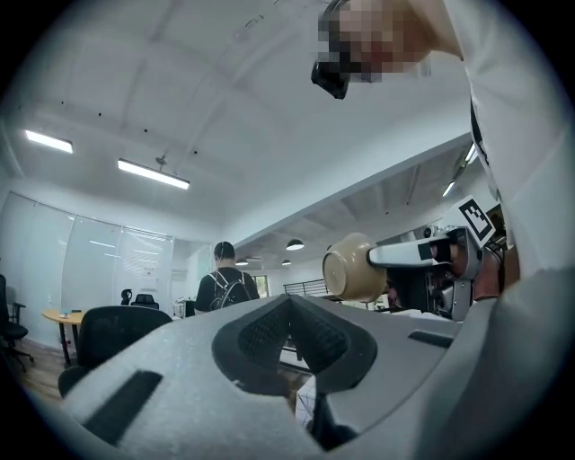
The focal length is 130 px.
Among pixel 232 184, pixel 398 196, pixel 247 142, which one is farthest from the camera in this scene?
pixel 398 196

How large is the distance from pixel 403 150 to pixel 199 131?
309.8 cm

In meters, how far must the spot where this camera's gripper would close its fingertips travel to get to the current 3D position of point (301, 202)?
1.80

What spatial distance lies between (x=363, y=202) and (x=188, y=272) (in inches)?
237.26

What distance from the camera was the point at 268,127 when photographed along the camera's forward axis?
6.995ft

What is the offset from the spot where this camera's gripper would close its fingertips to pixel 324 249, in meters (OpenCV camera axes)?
(1.752, 1.084, 6.959)

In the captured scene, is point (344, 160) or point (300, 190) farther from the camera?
point (300, 190)

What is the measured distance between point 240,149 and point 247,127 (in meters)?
0.51

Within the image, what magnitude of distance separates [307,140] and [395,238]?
6.02 m

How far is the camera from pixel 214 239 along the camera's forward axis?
10.294ft

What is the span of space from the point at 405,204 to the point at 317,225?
440.7cm

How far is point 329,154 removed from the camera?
67.62 inches

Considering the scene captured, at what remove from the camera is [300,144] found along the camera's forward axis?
2.11m

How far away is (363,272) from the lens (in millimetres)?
166

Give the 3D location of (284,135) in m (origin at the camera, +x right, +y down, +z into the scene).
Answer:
(-0.148, -1.820, 2.333)

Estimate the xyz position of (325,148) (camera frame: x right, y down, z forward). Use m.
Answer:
(0.490, -1.158, 1.769)

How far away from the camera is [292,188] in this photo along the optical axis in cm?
202.4

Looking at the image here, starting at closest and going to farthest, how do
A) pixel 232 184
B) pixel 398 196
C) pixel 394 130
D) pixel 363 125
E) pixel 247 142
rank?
pixel 394 130 < pixel 363 125 < pixel 247 142 < pixel 232 184 < pixel 398 196

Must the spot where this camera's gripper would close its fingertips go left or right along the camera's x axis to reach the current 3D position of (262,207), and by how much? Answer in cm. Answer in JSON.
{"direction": "left", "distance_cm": 53.0}

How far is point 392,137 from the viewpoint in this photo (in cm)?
117.3

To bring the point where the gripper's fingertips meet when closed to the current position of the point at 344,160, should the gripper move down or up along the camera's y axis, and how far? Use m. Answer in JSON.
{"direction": "up", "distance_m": 0.920}

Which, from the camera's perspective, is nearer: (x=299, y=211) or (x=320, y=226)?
(x=299, y=211)

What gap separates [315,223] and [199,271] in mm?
4700

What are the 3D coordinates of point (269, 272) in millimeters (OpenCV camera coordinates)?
(-1446, 2829, 8247)

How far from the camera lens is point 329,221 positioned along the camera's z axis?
605.4cm

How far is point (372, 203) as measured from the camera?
507.5cm

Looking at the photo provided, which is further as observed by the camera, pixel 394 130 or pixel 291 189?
pixel 291 189
